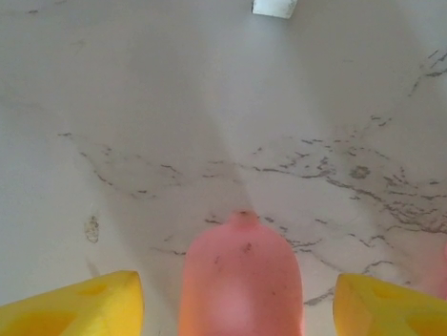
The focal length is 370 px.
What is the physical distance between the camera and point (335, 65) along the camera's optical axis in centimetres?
11.3

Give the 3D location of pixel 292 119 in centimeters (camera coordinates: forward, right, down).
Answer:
(11.1, 2.0, -1.4)

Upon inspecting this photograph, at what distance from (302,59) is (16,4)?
8.6cm

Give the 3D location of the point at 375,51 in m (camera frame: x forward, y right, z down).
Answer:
(0.114, 0.047, -0.036)

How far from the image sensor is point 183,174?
10.8 centimetres

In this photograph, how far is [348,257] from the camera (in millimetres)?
106

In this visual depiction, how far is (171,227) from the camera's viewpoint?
106 millimetres

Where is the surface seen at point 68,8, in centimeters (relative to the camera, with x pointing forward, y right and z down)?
(11.2, -4.6, -4.7)

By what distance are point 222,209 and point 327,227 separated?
3.1 cm

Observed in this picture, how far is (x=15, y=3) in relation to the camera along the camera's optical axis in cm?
11.2

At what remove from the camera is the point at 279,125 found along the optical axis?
110 millimetres

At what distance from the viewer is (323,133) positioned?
0.362 feet

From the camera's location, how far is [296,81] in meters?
0.112

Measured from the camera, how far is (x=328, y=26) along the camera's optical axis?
114 mm

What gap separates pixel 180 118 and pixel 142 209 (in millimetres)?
28

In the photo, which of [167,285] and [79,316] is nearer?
[79,316]

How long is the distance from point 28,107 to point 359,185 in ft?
0.323

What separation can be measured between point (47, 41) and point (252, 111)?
6.3 cm

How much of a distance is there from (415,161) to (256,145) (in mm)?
49

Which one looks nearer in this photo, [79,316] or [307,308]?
[79,316]
